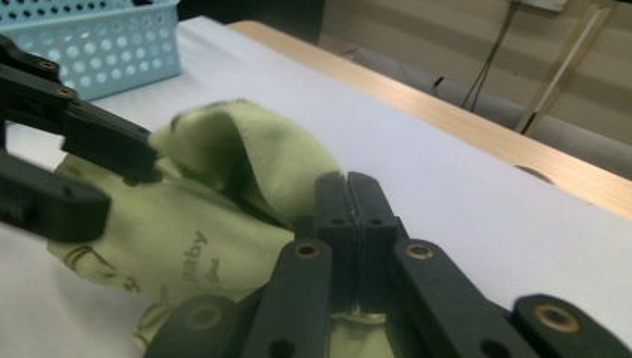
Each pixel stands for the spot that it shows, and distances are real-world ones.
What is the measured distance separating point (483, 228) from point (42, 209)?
263mm

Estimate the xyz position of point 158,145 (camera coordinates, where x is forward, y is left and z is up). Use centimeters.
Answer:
(13.6, 6.6, 1.4)

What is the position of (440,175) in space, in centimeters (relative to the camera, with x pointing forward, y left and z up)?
(29.2, -11.3, 0.2)

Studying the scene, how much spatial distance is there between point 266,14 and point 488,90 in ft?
2.953

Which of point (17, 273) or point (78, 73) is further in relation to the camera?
point (78, 73)

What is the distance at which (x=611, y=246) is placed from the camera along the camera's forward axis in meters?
0.243

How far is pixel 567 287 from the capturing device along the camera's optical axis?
8.46 inches

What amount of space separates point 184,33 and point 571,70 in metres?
1.252

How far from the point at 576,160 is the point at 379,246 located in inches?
15.41

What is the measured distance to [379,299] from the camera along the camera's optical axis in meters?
0.081

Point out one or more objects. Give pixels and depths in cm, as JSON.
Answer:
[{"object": "fabric", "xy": [201, 230], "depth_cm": 12.0}, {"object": "basket", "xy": [112, 45], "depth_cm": 32.6}]

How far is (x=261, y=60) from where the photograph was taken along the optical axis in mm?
441

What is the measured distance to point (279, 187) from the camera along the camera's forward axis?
112 millimetres

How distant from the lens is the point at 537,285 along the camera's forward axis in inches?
8.47

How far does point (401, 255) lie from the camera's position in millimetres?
69

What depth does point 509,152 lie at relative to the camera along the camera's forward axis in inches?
14.15

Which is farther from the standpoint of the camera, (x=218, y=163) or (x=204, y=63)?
(x=204, y=63)

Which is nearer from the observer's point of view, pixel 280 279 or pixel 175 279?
pixel 280 279
